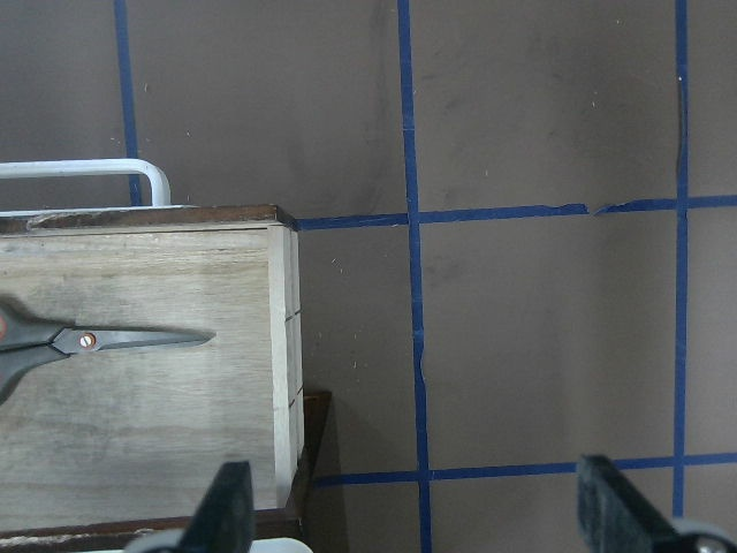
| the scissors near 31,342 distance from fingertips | 31 centimeters |
